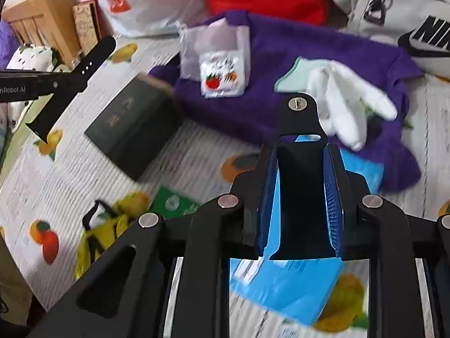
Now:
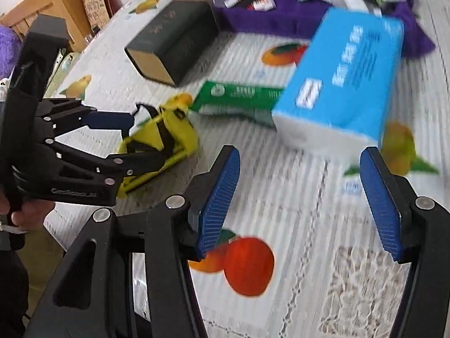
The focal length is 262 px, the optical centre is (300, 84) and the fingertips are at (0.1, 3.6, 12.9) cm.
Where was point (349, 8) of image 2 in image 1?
[331, 120]
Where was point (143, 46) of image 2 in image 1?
[98, 139]
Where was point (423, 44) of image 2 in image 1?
[407, 174]
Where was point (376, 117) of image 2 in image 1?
[315, 303]
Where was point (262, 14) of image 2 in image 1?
[227, 112]
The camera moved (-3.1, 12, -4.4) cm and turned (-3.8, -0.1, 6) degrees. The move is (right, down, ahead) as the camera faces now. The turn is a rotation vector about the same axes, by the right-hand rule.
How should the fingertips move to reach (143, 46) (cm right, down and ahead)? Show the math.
In image 1: (98, 139)
Lens distortion: too large to triangulate
Depth by eye ≈ 27.8 cm
Right of the camera ≈ -19.3 cm
Down from the camera ≈ -4.6 cm
From the fingertips = (right, down, depth) - fingertips = (-19.3, -4.6, 27.8) - (0.1, 3.6, 12.9) = (-19.4, -8.2, 14.9) cm
Between the fingers? no
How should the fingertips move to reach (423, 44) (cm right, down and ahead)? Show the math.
In image 1: (407, 174)
Lens distortion: too large to triangulate
Depth by eye ≈ 30.8 cm
Right of the camera ≈ 15.8 cm
Down from the camera ≈ -5.1 cm
From the fingertips = (right, down, depth) - fingertips = (15.8, -5.1, 30.8) - (0.1, 3.6, 12.9) = (15.7, -8.7, 17.9) cm
Between the fingers? no
